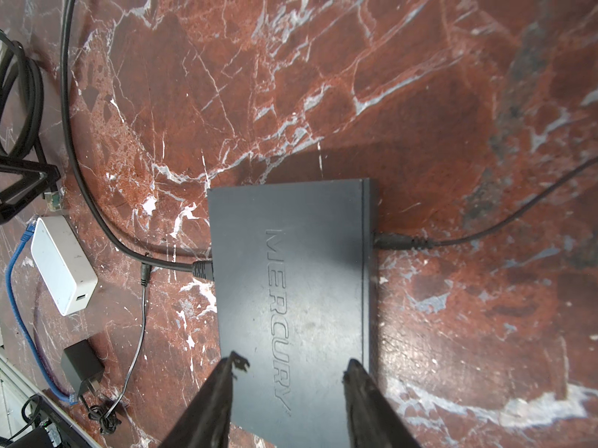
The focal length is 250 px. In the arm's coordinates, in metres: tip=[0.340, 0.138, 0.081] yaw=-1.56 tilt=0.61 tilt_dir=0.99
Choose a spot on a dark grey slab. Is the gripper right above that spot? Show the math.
Dark grey slab: pixel (293, 295)
Spot straight below the gripper: (327, 314)
Offset right in the picture ≈ -0.020 m
Offset up in the picture ≈ 0.006 m
Picture right, in the arm's axes = (cos(yaw), sin(yaw)) = (cos(-1.56), sin(-1.56)) = (0.011, -1.000)
Picture up, in the arm's axes = (-sin(yaw), cos(yaw)) = (1.000, 0.011)
Move = offset right × picture right + offset up × picture up = -0.020 × (0.011, -1.000) + 0.006 × (1.000, 0.011) = (0.006, 0.020) m
Target = tip + move = (0.340, 0.138) + (0.006, 0.020) = (0.346, 0.158) m
Distance to move = √(0.006² + 0.020²) = 0.021 m
Lined up (within 0.02 m)? 0.021 ≥ 0.02, so no
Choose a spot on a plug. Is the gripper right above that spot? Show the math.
Plug: pixel (145, 271)
Spot straight below the gripper: (327, 314)
Offset right in the picture ≈ -0.189 m
Offset up in the picture ≈ -0.012 m, ignoring height (the point only appears above the landing spot because of the viewpoint)
Picture right, in the arm's axes = (cos(yaw), sin(yaw)) = (cos(-1.56), sin(-1.56)) = (0.011, -1.000)
Picture up, in the arm's axes = (-sin(yaw), cos(yaw)) = (1.000, 0.011)
Move = offset right × picture right + offset up × picture up = -0.189 × (0.011, -1.000) + (-0.012) × (1.000, 0.011) = (-0.014, 0.189) m
Target = tip + move = (0.340, 0.138) + (-0.014, 0.189) = (0.326, 0.327) m
Distance to move = √((-0.014)² + 0.189²) = 0.190 m
Lined up (within 0.02 m)? 0.190 ≥ 0.02, so no
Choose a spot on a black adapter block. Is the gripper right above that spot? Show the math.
Black adapter block: pixel (82, 364)
Spot straight below the gripper: (327, 314)
Offset right in the picture ≈ -0.318 m
Offset up in the picture ≈ -0.142 m
Picture right, in the arm's axes = (cos(yaw), sin(yaw)) = (cos(-1.56), sin(-1.56)) = (0.011, -1.000)
Picture up, in the arm's axes = (-sin(yaw), cos(yaw)) = (1.000, 0.011)
Move = offset right × picture right + offset up × picture up = -0.318 × (0.011, -1.000) + (-0.142) × (1.000, 0.011) = (-0.145, 0.316) m
Target = tip + move = (0.340, 0.138) + (-0.145, 0.316) = (0.195, 0.454) m
Distance to move = √((-0.145)² + 0.316²) = 0.348 m
Lined up (within 0.02 m)? 0.348 ≥ 0.02, so no
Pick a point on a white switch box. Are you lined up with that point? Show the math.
White switch box: pixel (64, 267)
Spot straight below the gripper: (327, 314)
Offset right in the picture ≈ -0.316 m
Offset up in the picture ≈ -0.023 m, ignoring height (the point only appears above the landing spot because of the viewpoint)
Picture right, in the arm's axes = (cos(yaw), sin(yaw)) = (cos(-1.56), sin(-1.56)) = (0.011, -1.000)
Picture up, in the arm's axes = (-sin(yaw), cos(yaw)) = (1.000, 0.011)
Move = offset right × picture right + offset up × picture up = -0.316 × (0.011, -1.000) + (-0.023) × (1.000, 0.011) = (-0.026, 0.316) m
Target = tip + move = (0.340, 0.138) + (-0.026, 0.316) = (0.314, 0.454) m
Distance to move = √((-0.026)² + 0.316²) = 0.317 m
Lined up (within 0.02 m)? 0.317 ≥ 0.02, so no
